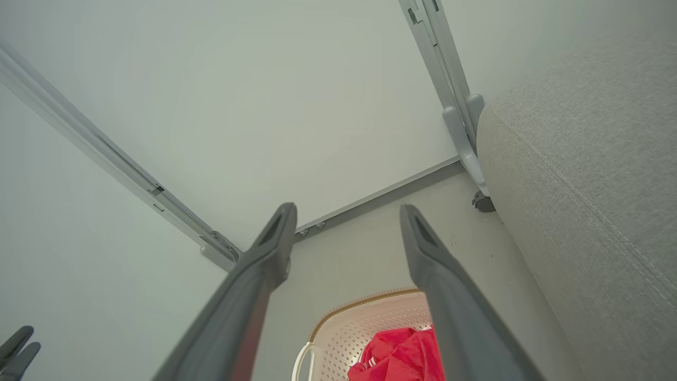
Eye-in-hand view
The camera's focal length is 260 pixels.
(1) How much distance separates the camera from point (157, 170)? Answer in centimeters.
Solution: roughly 89.6 cm
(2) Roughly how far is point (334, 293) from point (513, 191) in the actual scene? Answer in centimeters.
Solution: roughly 57.6 cm
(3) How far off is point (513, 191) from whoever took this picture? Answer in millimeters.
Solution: roughly 354 mm
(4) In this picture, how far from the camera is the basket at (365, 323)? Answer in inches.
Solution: roughly 21.1 in
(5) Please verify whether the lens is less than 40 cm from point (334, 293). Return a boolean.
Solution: false
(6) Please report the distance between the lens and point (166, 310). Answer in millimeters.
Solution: roughly 760 mm
